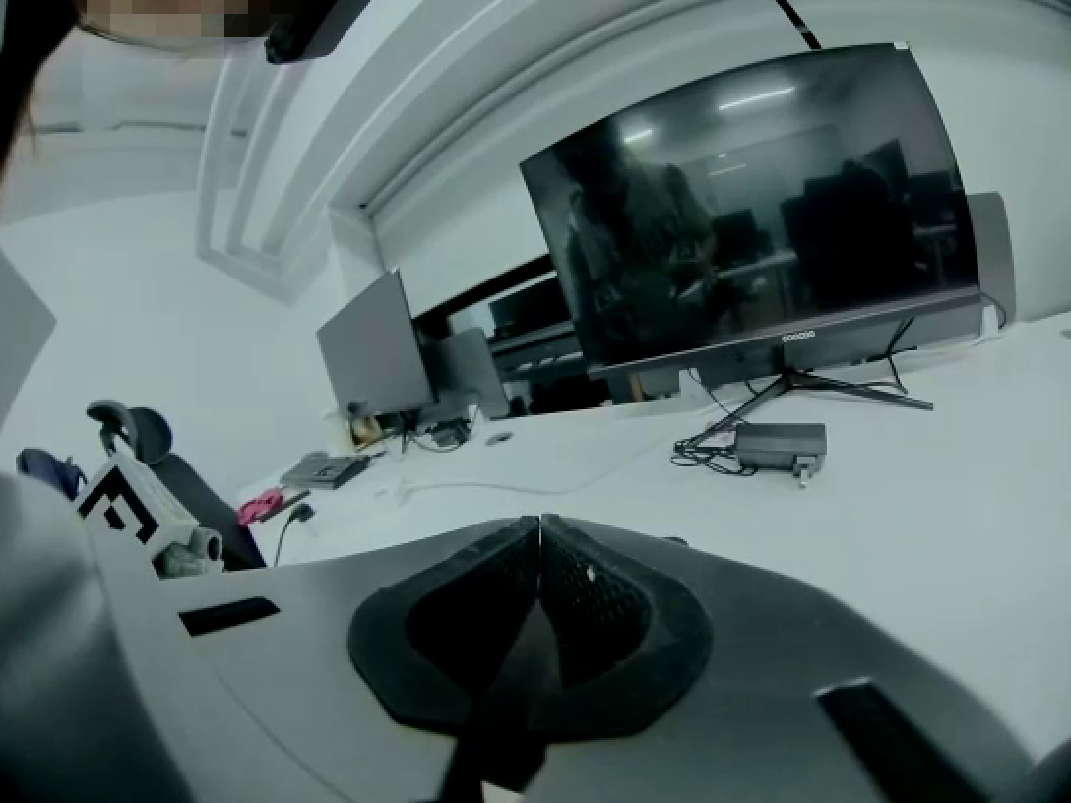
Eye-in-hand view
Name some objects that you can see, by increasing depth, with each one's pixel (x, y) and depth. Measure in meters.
1. black power adapter: [800, 449], 0.213 m
2. gray monitor: [461, 369], 0.766 m
3. gray monitor: [371, 351], 0.795 m

